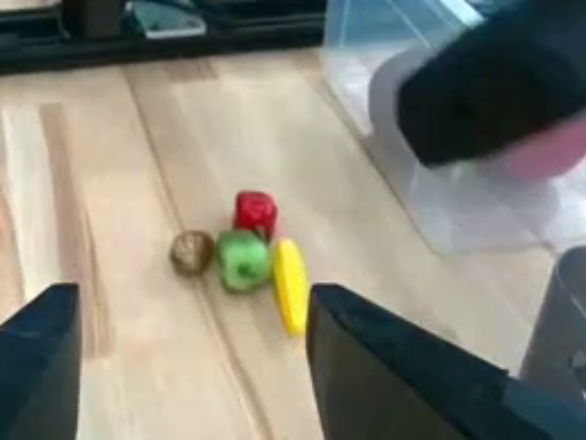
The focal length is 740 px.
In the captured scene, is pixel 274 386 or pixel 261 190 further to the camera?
pixel 261 190

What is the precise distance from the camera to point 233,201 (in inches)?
18.70

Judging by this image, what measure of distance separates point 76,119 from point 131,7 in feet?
0.39

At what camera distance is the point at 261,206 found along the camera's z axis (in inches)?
17.26

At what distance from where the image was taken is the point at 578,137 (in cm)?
42.4

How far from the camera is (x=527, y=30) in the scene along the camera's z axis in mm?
183

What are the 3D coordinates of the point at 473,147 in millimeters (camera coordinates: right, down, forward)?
(46, -19, 208)

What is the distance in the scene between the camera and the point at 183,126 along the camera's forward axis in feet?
1.73

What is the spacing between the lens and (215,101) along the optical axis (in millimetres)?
559

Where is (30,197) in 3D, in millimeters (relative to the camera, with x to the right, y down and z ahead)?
(-165, -14, 449)

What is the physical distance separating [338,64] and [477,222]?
0.564ft

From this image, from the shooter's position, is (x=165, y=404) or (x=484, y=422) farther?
(x=165, y=404)

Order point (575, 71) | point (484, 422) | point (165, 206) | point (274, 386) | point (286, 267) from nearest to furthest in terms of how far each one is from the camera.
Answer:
point (484, 422) < point (575, 71) < point (274, 386) < point (286, 267) < point (165, 206)

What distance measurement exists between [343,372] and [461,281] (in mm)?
367

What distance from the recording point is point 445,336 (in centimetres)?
41.9

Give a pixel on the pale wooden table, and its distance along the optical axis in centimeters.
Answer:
[103,365], 36.5 centimeters

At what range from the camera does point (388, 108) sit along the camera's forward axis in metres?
0.50

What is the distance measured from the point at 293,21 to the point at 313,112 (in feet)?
0.36
